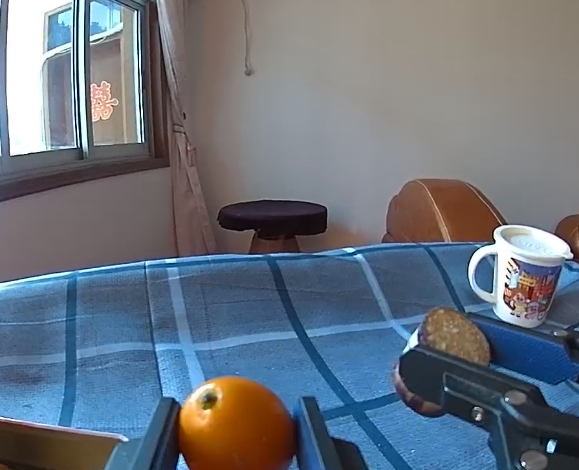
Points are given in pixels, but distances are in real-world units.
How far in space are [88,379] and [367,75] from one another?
2407 millimetres

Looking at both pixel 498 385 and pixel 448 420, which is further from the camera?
pixel 448 420

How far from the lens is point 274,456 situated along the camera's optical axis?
3.62 inches

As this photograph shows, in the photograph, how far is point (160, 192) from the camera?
7.311ft

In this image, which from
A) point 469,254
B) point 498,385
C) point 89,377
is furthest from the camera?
point 469,254

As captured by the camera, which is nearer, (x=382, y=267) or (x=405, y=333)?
(x=405, y=333)

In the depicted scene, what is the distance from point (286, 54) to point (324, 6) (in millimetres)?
421

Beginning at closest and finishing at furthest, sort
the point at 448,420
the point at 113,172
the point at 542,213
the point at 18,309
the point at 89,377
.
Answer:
the point at 448,420 < the point at 89,377 < the point at 18,309 < the point at 113,172 < the point at 542,213

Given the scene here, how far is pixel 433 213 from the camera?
1.367 meters

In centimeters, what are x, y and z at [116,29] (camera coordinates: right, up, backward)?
(-91.2, 121.8, -187.8)

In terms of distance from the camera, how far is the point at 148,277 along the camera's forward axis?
367 mm

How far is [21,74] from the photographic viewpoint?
3.996 ft

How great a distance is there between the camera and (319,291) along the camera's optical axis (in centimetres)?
40.0

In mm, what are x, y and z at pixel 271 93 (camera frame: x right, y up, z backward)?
(-93, 909, -2416)

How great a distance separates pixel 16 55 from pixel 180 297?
1.480 m

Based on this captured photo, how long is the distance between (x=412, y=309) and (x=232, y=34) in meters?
2.451

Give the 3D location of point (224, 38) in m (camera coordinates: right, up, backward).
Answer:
(-0.377, 1.320, -2.372)

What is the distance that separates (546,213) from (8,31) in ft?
9.965

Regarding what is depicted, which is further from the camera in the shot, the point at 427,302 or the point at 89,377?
the point at 427,302

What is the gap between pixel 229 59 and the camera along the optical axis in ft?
7.880

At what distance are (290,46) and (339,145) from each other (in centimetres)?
70.9

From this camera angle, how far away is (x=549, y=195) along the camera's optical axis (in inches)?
88.38

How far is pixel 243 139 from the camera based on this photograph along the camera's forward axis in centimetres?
250.1
